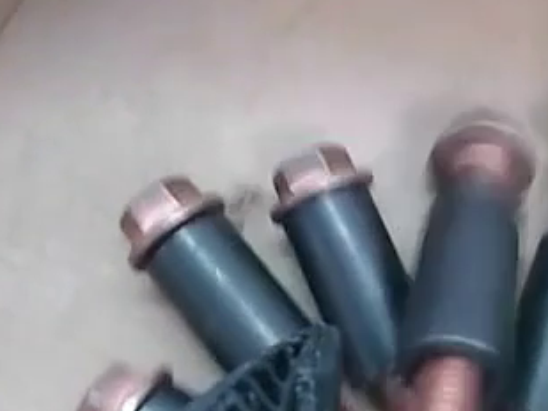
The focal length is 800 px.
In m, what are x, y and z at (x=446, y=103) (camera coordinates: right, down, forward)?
(0.037, -0.022, 0.171)

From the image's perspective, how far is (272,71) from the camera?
0.583 ft

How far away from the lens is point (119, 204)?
0.565 feet

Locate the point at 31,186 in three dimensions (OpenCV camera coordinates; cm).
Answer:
(-5.0, -0.4, 17.5)

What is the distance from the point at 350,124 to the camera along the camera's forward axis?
0.17 metres

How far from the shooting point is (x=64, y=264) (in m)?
0.17

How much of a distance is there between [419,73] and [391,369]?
0.220 feet

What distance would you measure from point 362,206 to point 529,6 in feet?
0.21

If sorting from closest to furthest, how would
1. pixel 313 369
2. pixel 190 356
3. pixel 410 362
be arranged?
pixel 313 369 → pixel 410 362 → pixel 190 356

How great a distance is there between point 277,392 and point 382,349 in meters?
0.04

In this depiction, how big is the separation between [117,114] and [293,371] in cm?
8.4

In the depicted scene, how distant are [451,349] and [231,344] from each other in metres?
0.04

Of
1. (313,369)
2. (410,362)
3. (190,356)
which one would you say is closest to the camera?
(313,369)

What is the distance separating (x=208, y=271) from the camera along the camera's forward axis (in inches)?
5.99

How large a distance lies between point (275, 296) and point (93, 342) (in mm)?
39

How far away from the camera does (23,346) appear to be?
16.7 cm

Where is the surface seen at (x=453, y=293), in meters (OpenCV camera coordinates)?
(0.031, 0.015, 0.138)

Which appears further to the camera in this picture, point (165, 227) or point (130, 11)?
point (130, 11)

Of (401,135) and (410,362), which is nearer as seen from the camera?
(410,362)

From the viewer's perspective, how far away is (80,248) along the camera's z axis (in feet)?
0.56

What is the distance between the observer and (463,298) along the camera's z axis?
0.14 m

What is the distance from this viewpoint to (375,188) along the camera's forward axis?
0.17m

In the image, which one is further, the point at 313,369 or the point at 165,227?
the point at 165,227
